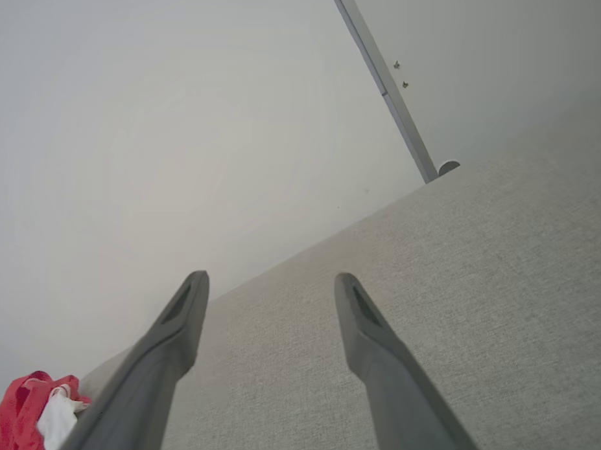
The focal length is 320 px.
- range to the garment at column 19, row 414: 40.4 cm
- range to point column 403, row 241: 34.5 cm
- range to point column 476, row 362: 20.3 cm
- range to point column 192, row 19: 53.1 cm
